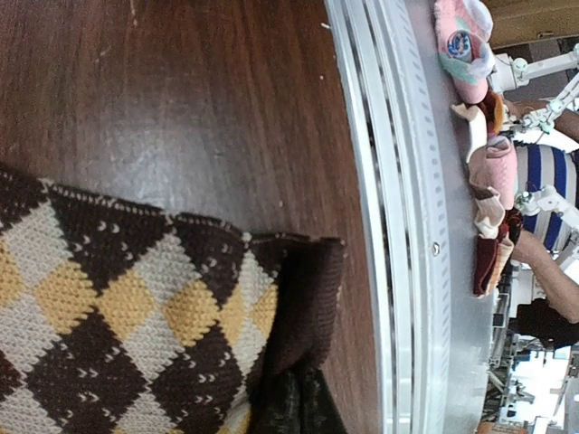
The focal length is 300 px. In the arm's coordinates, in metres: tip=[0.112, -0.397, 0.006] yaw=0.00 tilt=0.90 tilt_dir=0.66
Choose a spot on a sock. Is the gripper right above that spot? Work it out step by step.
Sock: at (457, 15)
Spot straight below the gripper: (284, 376)
Gap right in the picture ≈ 0.268 m
Gap up in the picture ≈ 0.342 m
Picture right, in the arm's axes = (cos(yaw), sin(yaw)) = (cos(0.00), sin(0.00)) = (1.000, 0.000)
Picture up, in the arm's axes = (-sin(yaw), cos(yaw)) = (0.000, 1.000)
Move = gap right × picture right + gap up × picture up = 0.268 × (1.000, 0.000) + 0.342 × (0.000, 1.000) = (0.268, 0.342) m
Goal = tip + move = (0.112, -0.397) + (0.268, 0.342) = (0.380, -0.055) m
Length of the move = √(0.268² + 0.342²) = 0.434 m
Lined up (within 0.02 m)? 0.434 ≥ 0.02, so no
